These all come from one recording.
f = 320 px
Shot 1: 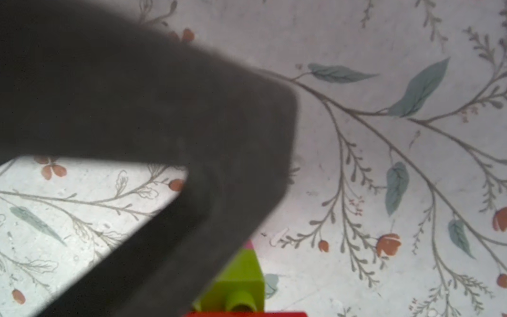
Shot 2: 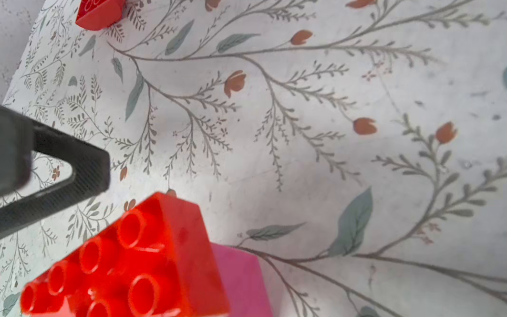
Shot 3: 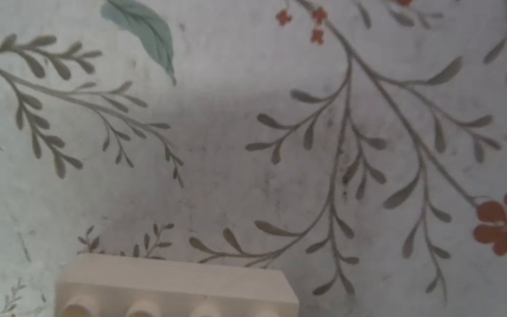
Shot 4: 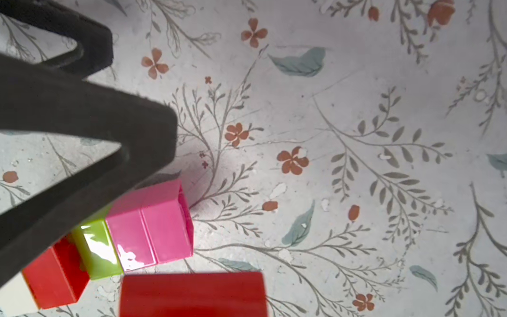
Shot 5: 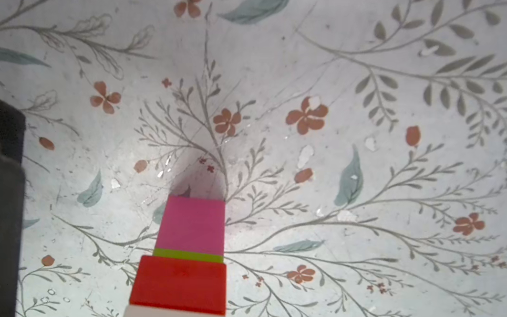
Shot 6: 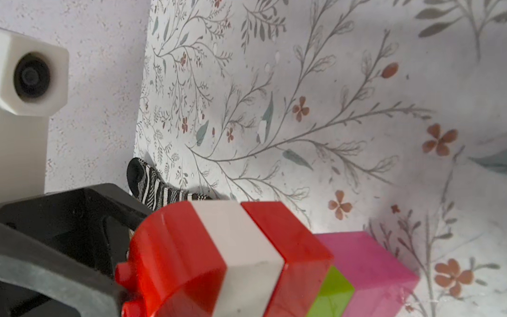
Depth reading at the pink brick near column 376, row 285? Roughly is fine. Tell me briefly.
Maybe 13 cm.
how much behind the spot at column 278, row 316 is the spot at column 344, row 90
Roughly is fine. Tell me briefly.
The spot at column 344, row 90 sits 8 cm further back.
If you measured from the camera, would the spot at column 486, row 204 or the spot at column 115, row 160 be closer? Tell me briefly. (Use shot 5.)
Pretty sure it's the spot at column 115, row 160.
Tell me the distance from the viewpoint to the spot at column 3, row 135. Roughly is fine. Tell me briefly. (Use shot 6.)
Around 12 cm.
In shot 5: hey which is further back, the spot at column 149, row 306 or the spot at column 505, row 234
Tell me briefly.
The spot at column 505, row 234 is the farther one.
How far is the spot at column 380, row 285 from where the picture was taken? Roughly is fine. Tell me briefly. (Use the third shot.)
11 cm, roughly.
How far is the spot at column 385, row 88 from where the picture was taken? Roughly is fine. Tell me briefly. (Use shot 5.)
15 cm, roughly.
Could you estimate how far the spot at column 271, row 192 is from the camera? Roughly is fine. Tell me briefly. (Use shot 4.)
Roughly 20 cm.
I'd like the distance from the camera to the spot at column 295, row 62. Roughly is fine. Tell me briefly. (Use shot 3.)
It's about 10 cm away.
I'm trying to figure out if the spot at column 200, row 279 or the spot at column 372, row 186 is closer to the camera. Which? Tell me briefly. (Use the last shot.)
The spot at column 200, row 279 is nearer the lens.
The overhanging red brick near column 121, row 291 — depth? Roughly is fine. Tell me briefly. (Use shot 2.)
Close to 8 cm.
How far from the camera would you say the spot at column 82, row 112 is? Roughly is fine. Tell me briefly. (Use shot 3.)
That's 9 cm.
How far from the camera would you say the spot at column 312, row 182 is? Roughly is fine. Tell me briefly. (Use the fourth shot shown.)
It's 20 cm away.
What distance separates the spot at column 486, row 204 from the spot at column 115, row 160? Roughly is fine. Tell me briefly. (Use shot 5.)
About 19 cm.
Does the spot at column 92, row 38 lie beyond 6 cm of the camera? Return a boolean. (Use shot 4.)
True
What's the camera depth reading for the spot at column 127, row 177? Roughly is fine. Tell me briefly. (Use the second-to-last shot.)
The spot at column 127, row 177 sits about 16 cm away.
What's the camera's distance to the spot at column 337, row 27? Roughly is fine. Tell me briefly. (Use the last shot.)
I'd estimate 20 cm.
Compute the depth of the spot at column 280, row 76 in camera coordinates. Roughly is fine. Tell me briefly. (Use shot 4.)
It's about 18 cm away.
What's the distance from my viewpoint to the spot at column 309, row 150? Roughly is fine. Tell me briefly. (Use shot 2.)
16 cm or so.
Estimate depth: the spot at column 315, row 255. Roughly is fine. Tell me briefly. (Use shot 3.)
Looks like 10 cm.
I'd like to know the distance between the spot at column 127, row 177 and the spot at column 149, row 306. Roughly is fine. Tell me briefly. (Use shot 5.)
roughly 8 cm
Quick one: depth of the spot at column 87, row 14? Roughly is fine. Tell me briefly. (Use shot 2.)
Its depth is about 30 cm.
